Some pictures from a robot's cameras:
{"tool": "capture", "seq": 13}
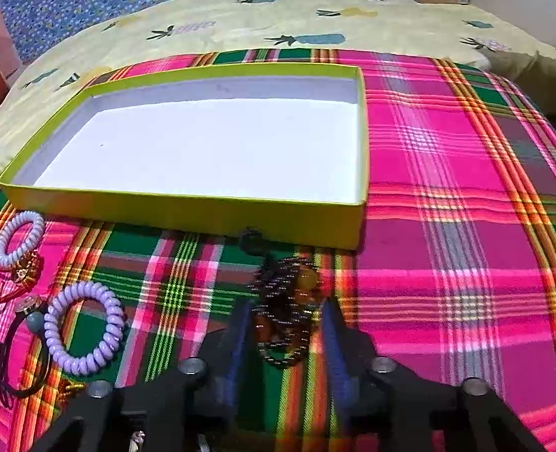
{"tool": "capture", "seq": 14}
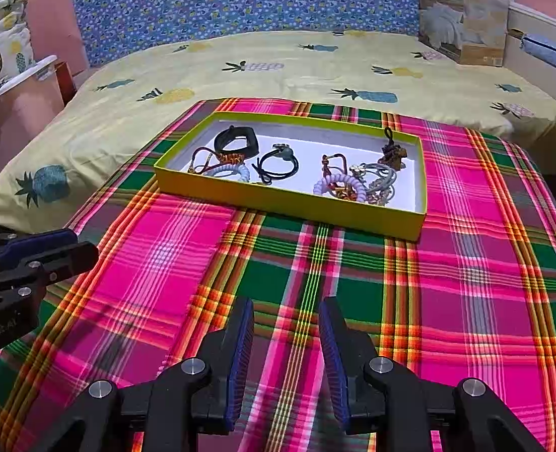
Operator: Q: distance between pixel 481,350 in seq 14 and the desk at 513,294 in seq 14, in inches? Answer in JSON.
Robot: {"result_in": 2.8}
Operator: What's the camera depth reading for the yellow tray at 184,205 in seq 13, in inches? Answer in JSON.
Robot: {"result_in": 5.7}
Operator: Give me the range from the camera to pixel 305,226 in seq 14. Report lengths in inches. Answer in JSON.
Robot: {"result_in": 11.2}
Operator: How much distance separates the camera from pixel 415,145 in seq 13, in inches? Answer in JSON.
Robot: {"result_in": 7.8}
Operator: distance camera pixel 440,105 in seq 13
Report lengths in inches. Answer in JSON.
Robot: {"result_in": 9.1}
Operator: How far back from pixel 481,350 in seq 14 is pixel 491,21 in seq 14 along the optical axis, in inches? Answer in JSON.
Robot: {"result_in": 28.8}
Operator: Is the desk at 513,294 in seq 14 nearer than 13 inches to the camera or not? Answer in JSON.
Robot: {"result": true}
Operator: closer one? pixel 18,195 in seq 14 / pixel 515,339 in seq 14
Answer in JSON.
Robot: {"result": "pixel 515,339 in seq 14"}
